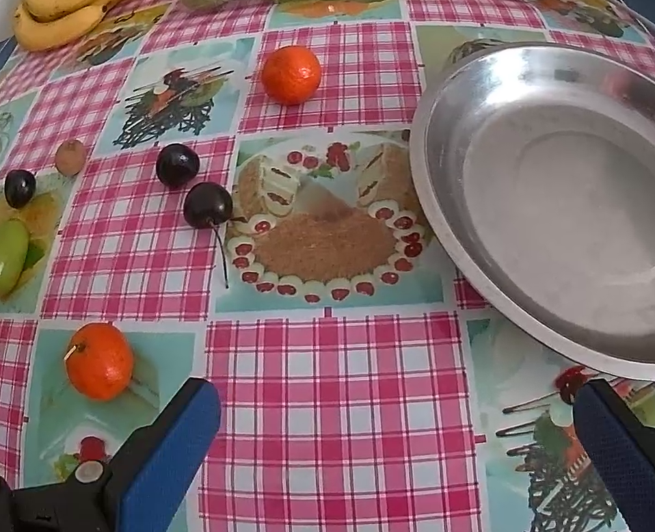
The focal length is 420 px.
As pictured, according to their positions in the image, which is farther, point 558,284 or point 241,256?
point 241,256

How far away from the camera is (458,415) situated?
16.7cm

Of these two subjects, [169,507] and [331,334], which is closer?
[169,507]

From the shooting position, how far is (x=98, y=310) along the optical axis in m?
0.213

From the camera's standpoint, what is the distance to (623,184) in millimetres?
209

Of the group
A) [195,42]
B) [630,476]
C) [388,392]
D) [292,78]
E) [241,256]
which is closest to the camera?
[630,476]

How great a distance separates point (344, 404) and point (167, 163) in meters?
0.165

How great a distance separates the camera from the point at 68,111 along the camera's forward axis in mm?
309

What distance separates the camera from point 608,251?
192 mm

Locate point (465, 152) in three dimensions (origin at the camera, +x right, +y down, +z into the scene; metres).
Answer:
(0.080, -0.067, 0.232)

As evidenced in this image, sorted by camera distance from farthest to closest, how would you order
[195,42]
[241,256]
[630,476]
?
[195,42]
[241,256]
[630,476]

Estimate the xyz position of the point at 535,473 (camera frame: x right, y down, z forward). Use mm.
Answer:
(87, 91, 149)

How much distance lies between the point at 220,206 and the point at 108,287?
8.2 cm

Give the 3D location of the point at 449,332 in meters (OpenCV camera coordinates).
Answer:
(0.056, 0.031, 0.186)

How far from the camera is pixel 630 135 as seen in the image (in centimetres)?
22.3

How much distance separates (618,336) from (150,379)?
0.234 m

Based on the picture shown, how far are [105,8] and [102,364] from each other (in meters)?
0.430

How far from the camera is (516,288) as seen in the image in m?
0.191

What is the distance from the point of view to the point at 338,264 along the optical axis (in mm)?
209

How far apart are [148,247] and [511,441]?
0.214m

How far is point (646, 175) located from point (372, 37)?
0.228 meters

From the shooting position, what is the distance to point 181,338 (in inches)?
7.90

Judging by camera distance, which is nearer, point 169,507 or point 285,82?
point 169,507
